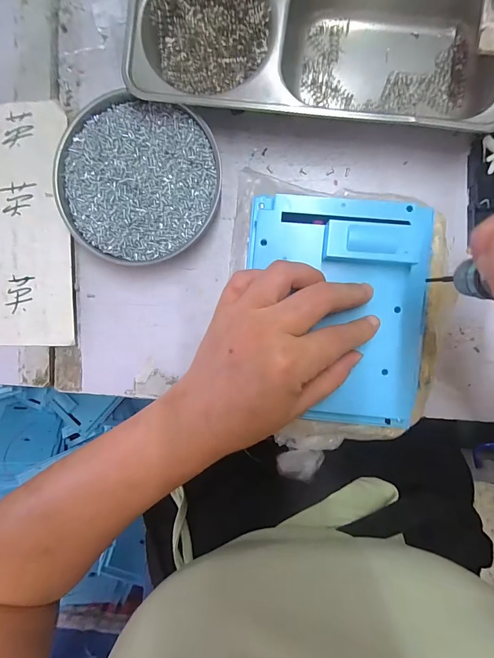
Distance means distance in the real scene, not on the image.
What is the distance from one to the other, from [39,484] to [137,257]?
18.5 cm

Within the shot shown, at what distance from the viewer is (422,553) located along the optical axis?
0.24 meters

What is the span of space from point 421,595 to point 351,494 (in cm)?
15.1

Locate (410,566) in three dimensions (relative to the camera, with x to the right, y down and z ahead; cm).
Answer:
(10.1, 14.8, 21.4)

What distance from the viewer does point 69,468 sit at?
24.1 centimetres

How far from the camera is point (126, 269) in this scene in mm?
312

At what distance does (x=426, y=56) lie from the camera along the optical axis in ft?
0.90

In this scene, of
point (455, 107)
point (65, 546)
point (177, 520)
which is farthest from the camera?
point (177, 520)

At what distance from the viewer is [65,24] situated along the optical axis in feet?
0.97

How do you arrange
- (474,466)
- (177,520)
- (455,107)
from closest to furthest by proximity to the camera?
(455,107)
(177,520)
(474,466)

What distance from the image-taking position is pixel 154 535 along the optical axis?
40.1 cm

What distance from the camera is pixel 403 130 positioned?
0.28 m

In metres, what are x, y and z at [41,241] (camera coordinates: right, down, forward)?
(-0.181, -0.077, 0.304)

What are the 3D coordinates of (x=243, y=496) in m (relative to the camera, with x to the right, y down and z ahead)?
(-0.004, 0.191, 0.393)

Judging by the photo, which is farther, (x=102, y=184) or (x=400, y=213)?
(x=102, y=184)

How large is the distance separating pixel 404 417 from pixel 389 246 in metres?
0.12

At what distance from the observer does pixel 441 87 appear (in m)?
0.27

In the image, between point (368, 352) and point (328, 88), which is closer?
point (368, 352)

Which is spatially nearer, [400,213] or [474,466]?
[400,213]

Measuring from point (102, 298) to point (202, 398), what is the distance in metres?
0.16

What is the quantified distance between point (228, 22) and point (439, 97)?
0.18 meters

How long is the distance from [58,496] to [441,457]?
14.79 inches

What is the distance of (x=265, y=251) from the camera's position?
0.24 meters
